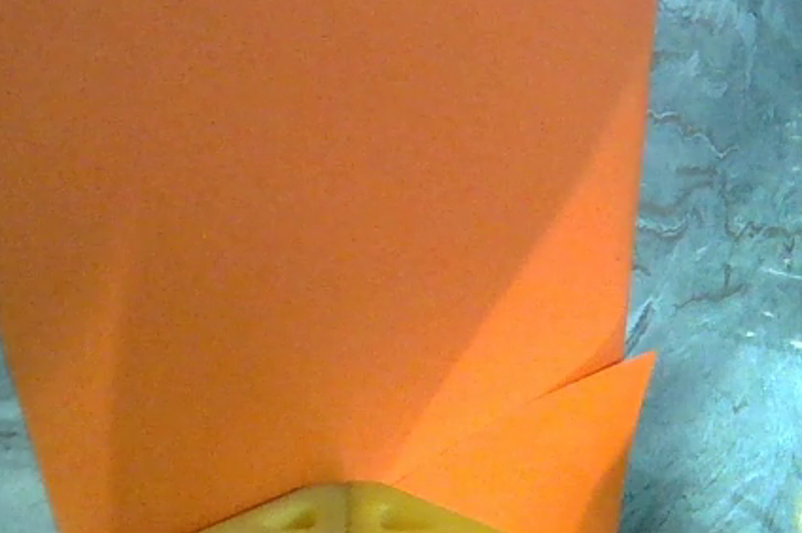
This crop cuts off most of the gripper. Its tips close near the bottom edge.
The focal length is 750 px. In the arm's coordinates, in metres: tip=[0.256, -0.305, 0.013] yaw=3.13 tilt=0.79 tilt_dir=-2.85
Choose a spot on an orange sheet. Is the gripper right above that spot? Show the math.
Orange sheet: at (286, 65)
Where the gripper would land: (332, 520)
Gap right in the picture ≈ -0.008 m
Gap up in the picture ≈ 0.056 m
Picture right, in the arm's axes = (cos(yaw), sin(yaw)) = (cos(3.13), sin(3.13)) = (-1.000, 0.012)
Picture up, in the arm's axes = (-sin(yaw), cos(yaw)) = (-0.012, -1.000)
Move = gap right · picture right + gap up · picture up = -0.008 · (-1.000, 0.012) + 0.056 · (-0.012, -1.000) = (0.007, -0.056) m
Target = tip + move = (0.256, -0.305) + (0.007, -0.056) = (0.263, -0.361) m
Distance to move = √(0.007² + (-0.056)²) = 0.056 m
Lined up (within 0.02 m)? 0.056 ≥ 0.02, so no
